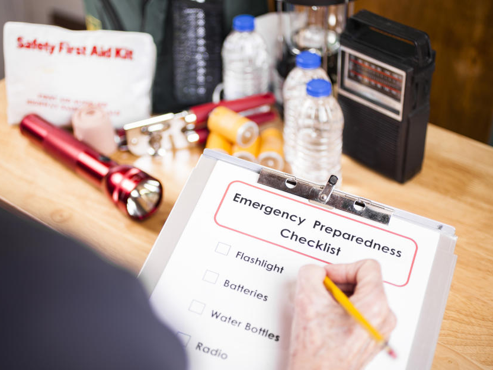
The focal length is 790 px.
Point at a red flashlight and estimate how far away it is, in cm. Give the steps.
Location: (97, 169)
Edges: (22, 120), (157, 207)
Apparent size = √((157 − 22)² + (207 − 120)²) = 161 px
Actual size ≈ 18.4 cm
Distance = focal length × actual size / apparent size = 790 × 18.4 / 161 = 90.3 cm
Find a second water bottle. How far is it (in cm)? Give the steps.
Location: (319, 134)
Edges: (316, 182), (321, 79)
Apparent size = √((321 − 316)² + (182 − 79)²) = 103 px
Actual size ≈ 12.0 cm
Distance = focal length × actual size / apparent size = 790 × 12.0 / 103 = 92.0 cm
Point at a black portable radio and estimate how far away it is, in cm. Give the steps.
Location: (385, 93)
Edges: (377, 15), (391, 177)
Apparent size = √((391 − 377)² + (177 − 15)²) = 163 px
Actual size ≈ 18.2 cm
Distance = focal length × actual size / apparent size = 790 × 18.2 / 163 = 88.2 cm
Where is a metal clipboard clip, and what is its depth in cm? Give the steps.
Location: (326, 195)
Edges: (259, 174), (391, 216)
Apparent size = √((391 − 259)² + (216 − 174)²) = 139 px
Actual size ≈ 12.5 cm
Distance = focal length × actual size / apparent size = 790 × 12.5 / 139 = 71.0 cm
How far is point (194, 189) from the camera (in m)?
0.733
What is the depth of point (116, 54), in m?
0.966
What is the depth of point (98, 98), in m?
0.986
